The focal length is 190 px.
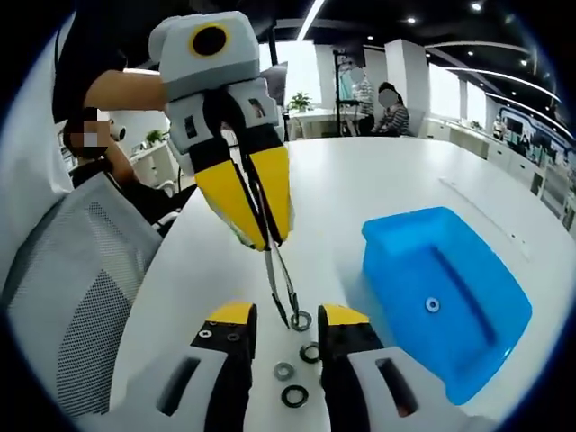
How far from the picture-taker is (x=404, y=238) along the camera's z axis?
172 millimetres

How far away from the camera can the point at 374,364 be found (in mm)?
48

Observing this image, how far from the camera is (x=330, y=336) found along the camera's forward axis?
0.236ft

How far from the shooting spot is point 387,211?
0.839ft

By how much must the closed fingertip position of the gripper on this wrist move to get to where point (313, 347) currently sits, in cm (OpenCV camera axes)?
(1.5, 3.7, -0.3)

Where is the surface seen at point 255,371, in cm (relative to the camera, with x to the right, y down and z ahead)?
(-2.5, 11.4, 10.9)

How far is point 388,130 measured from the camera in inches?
66.17

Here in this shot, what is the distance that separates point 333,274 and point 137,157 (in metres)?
3.27

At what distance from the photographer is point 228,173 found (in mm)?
87

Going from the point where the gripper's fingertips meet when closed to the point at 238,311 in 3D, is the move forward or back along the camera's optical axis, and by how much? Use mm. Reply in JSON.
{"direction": "back", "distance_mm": 34}

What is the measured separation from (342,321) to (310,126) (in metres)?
3.04

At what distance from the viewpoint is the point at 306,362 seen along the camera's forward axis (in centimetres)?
11.3

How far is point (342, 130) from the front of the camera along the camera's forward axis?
2.15m

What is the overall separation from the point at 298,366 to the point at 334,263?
112 millimetres

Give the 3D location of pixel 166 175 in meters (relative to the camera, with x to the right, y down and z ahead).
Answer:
(-2.158, -0.773, 2.781)

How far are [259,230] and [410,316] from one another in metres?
0.14

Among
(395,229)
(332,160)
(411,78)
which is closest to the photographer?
(395,229)

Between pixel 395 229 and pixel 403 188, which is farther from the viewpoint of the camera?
pixel 403 188

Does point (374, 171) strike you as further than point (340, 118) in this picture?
No

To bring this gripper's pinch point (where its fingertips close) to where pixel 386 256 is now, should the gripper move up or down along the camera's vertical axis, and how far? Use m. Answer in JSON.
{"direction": "up", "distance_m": 0.035}

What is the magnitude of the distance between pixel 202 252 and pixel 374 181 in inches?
12.96

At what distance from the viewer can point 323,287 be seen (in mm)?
170

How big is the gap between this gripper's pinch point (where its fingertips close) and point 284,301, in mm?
39

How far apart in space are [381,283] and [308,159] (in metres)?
0.41

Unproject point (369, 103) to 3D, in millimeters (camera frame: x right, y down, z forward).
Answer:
(874, -1260, 1655)

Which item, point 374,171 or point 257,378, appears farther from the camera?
point 374,171

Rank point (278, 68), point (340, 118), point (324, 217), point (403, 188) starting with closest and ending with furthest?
point (324, 217) < point (403, 188) < point (278, 68) < point (340, 118)
